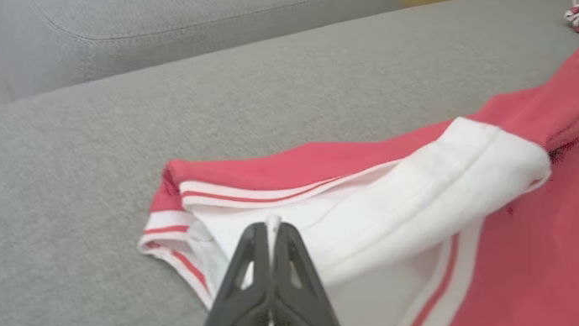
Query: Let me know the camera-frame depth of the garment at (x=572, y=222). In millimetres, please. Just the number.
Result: 224
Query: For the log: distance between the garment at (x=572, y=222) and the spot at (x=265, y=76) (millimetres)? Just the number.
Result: 222
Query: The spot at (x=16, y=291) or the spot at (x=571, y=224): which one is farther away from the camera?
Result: spot at (x=571, y=224)
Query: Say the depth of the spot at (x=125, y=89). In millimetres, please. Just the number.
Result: 298
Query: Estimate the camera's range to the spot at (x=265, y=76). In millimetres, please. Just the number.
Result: 322
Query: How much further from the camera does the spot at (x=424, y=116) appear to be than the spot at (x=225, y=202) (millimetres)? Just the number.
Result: 120
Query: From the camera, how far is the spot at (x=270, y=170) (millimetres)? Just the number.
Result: 201
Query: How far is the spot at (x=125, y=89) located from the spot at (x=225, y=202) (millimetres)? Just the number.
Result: 171
